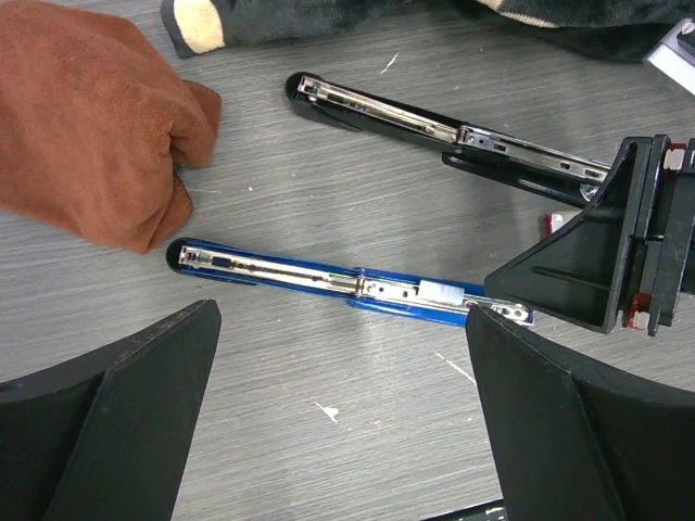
Operator: Depth estimate for point (573, 472), please.
a. 8.0 cm
b. 16.1 cm
Robot: a
Operator: How far is point (419, 410) from me, looking through this camera?
a. 16.0 cm
b. 34.1 cm
Robot: b
Operator: What's the camera-distance offset of point (242, 100) beyond point (118, 442)?
a. 57.2 cm
b. 270.9 cm
c. 26.3 cm
d. 124.4 cm
Robot: c
Operator: depth of point (381, 499)
a. 33.3 cm
b. 9.0 cm
c. 13.9 cm
d. 21.5 cm
Robot: a
Operator: What depth would a depth sensor at the camera report for point (79, 192)?
a. 129.6 cm
b. 61.5 cm
c. 29.2 cm
Robot: c
Operator: Please verify whether the lens is less than 70 cm from point (430, 224).
a. No
b. Yes
Robot: b
